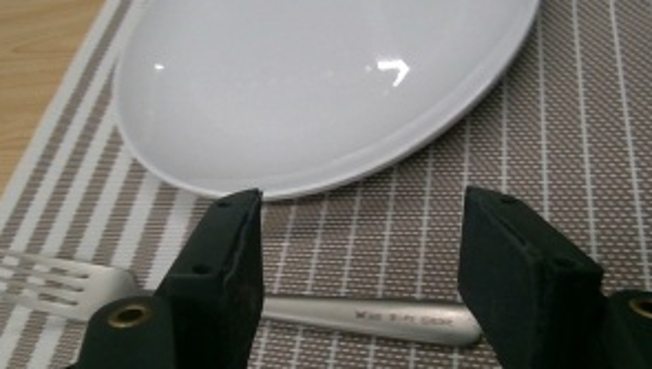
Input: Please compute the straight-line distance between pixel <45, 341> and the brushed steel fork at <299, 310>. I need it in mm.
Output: 117
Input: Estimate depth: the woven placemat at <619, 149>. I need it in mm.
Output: 160
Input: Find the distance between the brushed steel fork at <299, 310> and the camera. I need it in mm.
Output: 163
